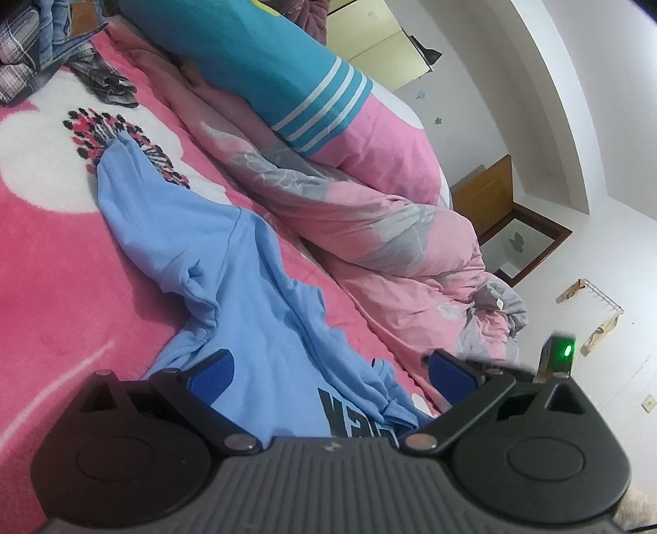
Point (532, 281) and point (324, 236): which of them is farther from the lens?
Point (532, 281).
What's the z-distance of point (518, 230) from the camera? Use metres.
About 2.757 metres.
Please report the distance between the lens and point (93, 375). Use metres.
About 0.079 metres.
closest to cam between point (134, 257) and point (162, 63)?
Point (134, 257).
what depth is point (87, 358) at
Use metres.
About 0.084 metres.
